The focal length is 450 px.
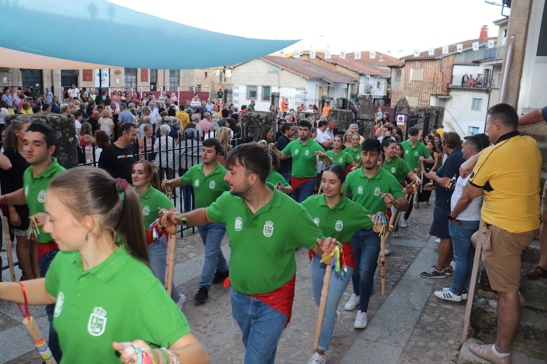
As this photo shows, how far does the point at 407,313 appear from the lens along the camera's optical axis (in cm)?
586

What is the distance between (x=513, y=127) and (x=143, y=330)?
390cm

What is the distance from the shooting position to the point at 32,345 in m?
4.60

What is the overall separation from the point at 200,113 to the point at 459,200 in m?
13.8

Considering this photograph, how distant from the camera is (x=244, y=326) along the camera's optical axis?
143 inches

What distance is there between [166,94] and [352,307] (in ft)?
93.5

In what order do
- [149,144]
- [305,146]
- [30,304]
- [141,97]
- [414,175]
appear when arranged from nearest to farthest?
[30,304]
[414,175]
[305,146]
[149,144]
[141,97]

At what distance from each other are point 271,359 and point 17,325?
10.3ft

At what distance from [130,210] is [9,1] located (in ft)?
14.9

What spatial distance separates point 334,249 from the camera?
3.49 m

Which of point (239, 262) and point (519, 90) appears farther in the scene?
point (519, 90)

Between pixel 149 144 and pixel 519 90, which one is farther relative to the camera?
pixel 149 144

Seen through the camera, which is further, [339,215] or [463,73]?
[463,73]

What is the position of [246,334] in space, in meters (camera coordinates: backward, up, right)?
(-3.69, -1.25, -0.22)

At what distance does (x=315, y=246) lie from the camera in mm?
3551

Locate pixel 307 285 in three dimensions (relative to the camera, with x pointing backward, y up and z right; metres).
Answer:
(-6.61, -1.51, 0.50)

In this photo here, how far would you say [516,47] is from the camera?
707 centimetres

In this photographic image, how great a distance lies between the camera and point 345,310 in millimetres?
5969

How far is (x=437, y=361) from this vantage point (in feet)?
15.6

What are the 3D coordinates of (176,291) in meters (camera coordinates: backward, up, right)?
(-5.44, -1.32, -1.16)

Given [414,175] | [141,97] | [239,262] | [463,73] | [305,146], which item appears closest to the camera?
[239,262]

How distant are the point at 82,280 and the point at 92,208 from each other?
0.34 m

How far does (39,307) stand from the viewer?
17.8ft
